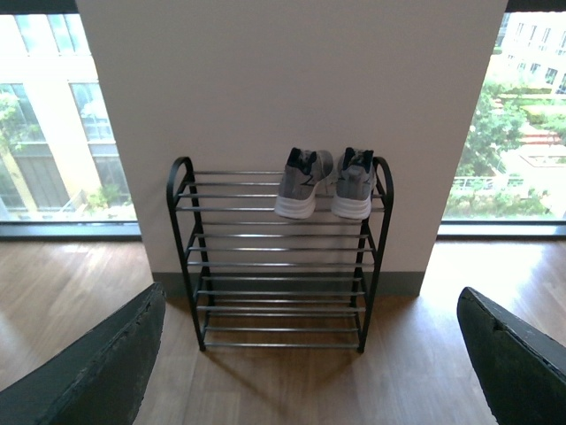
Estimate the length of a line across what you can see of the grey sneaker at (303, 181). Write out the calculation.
Actual span: about 15.3 cm
Endpoints: (291, 218), (314, 152)
Span in the image = sqrt((314 - 291)^2 + (218 - 152)^2) = 70 px
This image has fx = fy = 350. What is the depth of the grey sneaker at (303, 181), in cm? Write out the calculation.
Distance = focal length * actual span / span in the image = 350 * 15.3 / 70 = 76.5 cm
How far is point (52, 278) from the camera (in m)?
1.254
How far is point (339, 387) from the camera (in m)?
0.918
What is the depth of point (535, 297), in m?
1.183
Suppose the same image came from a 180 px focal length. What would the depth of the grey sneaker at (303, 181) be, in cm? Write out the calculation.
Distance = focal length * actual span / span in the image = 180 * 15.3 / 70 = 39.3 cm
